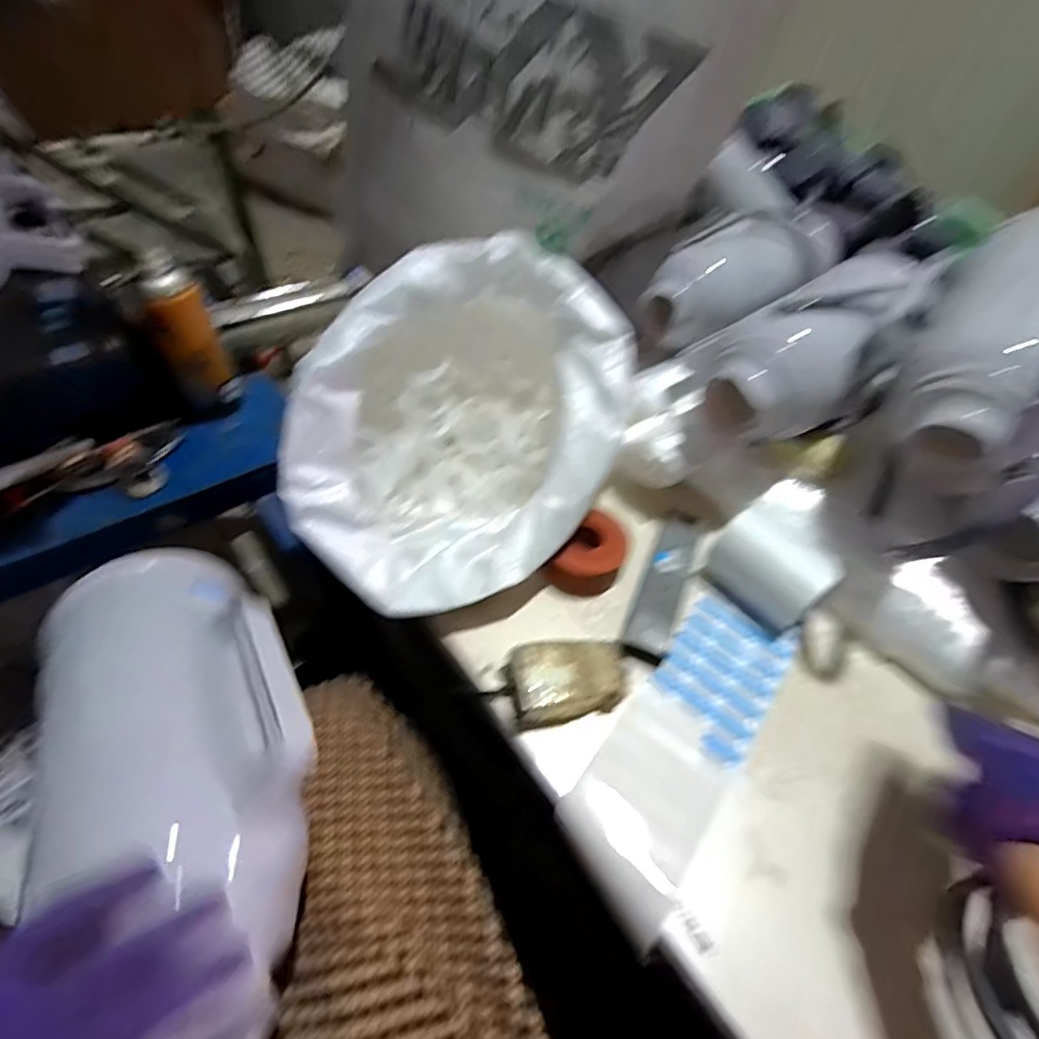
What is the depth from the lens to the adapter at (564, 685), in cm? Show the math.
Edges: (505, 685), (627, 685)
Actual size across the line of sight ~ 11.6 cm
Size in pixels = 627 - 505 = 122 px
Focal length ~ 510 px
Distance = focal length * actual size / size in pixels = 510 * 11.6 / 122 = 48.5 cm
